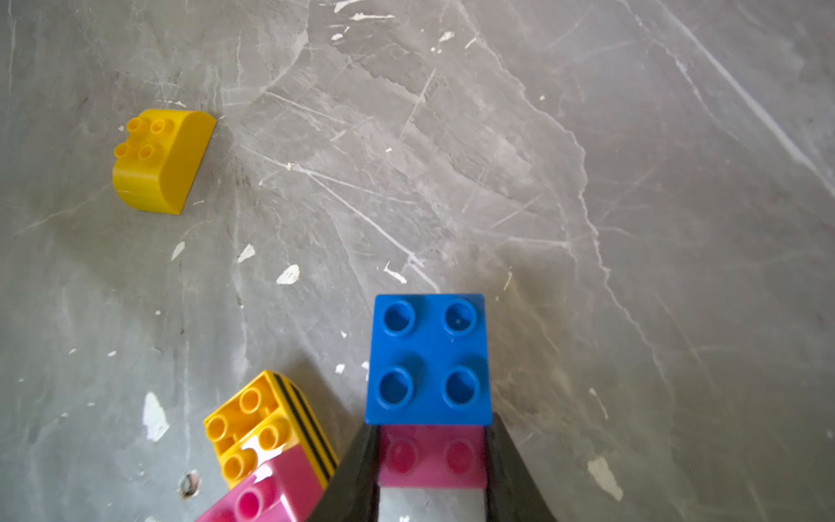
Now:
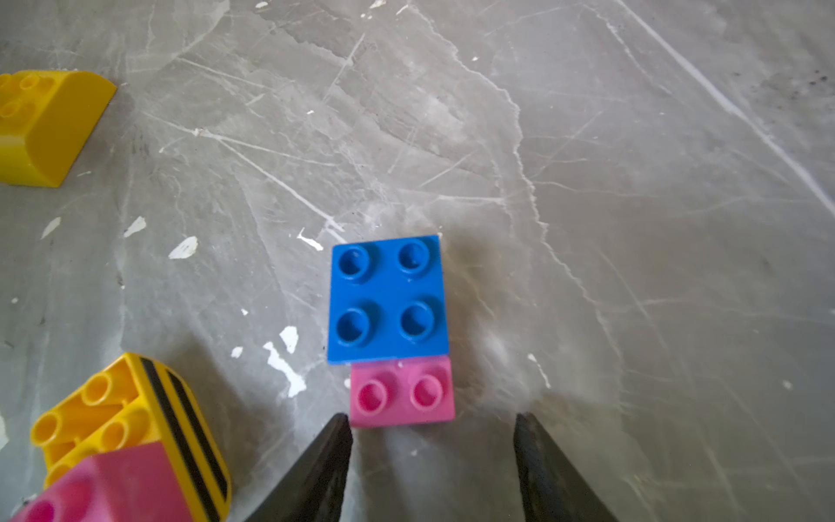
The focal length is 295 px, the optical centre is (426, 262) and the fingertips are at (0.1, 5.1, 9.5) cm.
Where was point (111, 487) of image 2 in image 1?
[285, 483]
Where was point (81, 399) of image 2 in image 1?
[239, 408]
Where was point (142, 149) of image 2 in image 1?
[245, 182]
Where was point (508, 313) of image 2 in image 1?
[571, 351]
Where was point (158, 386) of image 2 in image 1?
[289, 398]
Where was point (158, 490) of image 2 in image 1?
[307, 483]
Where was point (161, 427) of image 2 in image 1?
[298, 433]
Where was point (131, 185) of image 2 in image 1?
[239, 215]
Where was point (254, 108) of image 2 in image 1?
[338, 145]
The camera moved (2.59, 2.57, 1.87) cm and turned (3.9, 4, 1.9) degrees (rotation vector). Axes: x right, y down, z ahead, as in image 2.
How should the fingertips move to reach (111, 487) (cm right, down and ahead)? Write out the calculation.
In image 1: (285, 483)
Lens distortion: small
Corrected for the turn = (285, 483) rotated by (-3.9, -4, -1.9) degrees = (258, 531)
Shift in x = 258 - 111 = 147 px
Pixels from centre = 258 - 426 = -168 px
Depth = (focal length · move right - pixels from centre · move ahead) / shift = (295 · 2.59 - (-168) · 1.87) / 147 = (764.05 - (-314.16)) / 147 = 1078.21 / 147 = 7.3 cm
Right of the camera ≈ -7.8 cm
Down from the camera ≈ 5.2 cm
Offset = (right, down, depth) - fingertips = (-7.8, 5.2, 7.3) - (0.1, 5.1, 9.5) = (-7.9, 0.1, -2.2) cm
Between the fingers? no
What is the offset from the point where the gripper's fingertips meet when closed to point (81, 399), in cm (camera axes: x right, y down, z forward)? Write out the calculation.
In image 1: (239, 408)
Lens distortion: small
Corrected for the turn = (239, 408) rotated by (-3.9, -4, -1.9) degrees = (206, 449)
Shift in x = 206 - 81 = 125 px
Pixels from centre = 206 - 426 = -220 px
Depth = (focal length · move right - pixels from centre · move ahead) / shift = (295 · 2.59 - (-220) · 1.87) / 125 = (764.05 - (-411.4)) / 125 = 1175.45 / 125 = 9.4 cm
Right of the camera ≈ -11.1 cm
Down from the camera ≈ 4.1 cm
Offset = (right, down, depth) - fingertips = (-11.1, 4.1, 9.4) - (0.1, 5.1, 9.5) = (-11.2, -1.0, -0.1) cm
Between the fingers? no
